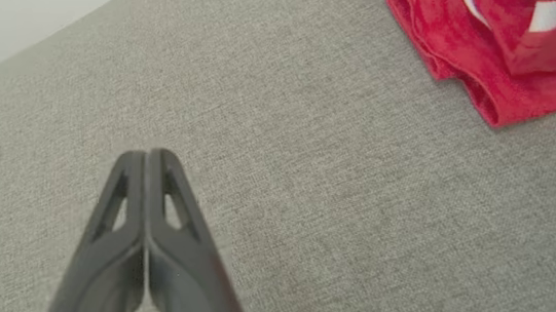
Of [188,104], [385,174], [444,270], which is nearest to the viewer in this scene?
[444,270]

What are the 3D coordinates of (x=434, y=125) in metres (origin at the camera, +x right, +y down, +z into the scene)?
(0.059, -0.012, 0.211)

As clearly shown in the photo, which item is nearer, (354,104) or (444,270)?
(444,270)

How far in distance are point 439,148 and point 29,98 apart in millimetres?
281

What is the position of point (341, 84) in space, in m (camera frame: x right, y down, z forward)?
(0.028, -0.033, 0.241)

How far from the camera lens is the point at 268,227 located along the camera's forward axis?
0.669 feet

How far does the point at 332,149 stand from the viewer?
8.60 inches

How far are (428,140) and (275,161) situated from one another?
6.0 centimetres

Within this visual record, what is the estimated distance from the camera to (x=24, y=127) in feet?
1.024

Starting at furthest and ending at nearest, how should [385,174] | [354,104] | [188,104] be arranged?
1. [188,104]
2. [354,104]
3. [385,174]

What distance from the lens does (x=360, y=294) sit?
179 mm

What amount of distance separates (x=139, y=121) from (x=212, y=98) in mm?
44

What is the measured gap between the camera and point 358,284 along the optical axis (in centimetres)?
18.1

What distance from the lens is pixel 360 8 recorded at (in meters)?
0.274

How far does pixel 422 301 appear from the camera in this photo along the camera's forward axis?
17.3 centimetres

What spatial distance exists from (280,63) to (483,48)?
0.092m

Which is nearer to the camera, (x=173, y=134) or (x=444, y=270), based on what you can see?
(x=444, y=270)

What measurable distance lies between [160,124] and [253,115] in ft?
0.173

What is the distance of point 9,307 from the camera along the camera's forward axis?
0.215m

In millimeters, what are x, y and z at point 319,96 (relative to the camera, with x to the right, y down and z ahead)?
(18, -27, 240)

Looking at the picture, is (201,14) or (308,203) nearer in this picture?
(308,203)

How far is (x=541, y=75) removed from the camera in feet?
0.651

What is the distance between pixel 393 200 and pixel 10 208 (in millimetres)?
200
